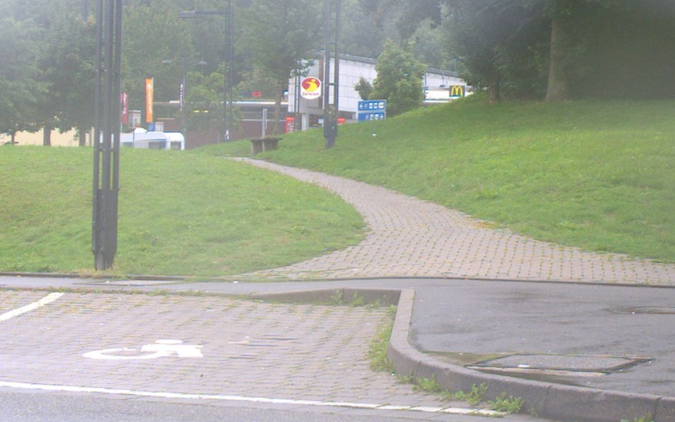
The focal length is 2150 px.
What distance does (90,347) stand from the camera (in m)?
16.4

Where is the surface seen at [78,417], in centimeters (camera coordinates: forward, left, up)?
(1205, 145, -115)

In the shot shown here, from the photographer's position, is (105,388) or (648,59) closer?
(105,388)

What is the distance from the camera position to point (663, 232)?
26004 mm

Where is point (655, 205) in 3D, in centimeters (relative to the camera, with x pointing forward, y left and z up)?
(2760, -407, 6)

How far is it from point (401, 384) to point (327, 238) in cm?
1143

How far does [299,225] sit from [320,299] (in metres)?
6.14

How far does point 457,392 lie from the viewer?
12886mm

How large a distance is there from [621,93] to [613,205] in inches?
878

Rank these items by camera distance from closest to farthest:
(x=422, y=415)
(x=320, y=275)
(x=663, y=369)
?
(x=422, y=415), (x=663, y=369), (x=320, y=275)

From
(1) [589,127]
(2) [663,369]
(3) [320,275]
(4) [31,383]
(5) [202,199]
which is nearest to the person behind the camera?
(2) [663,369]

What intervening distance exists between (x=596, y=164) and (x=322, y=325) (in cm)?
1418

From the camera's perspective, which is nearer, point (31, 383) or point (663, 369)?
point (663, 369)

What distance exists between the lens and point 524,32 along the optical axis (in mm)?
50619

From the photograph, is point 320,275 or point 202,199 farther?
point 202,199

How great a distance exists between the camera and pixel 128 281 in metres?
22.3

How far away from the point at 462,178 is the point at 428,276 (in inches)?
547

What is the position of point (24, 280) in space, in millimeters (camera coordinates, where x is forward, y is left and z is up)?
(22215, 3236, -718)

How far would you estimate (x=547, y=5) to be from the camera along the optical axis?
1754 inches

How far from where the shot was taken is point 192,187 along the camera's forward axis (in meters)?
27.8

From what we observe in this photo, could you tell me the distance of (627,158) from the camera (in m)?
31.3

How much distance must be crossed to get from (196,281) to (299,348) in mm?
6353

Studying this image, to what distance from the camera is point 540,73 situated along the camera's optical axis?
166 ft
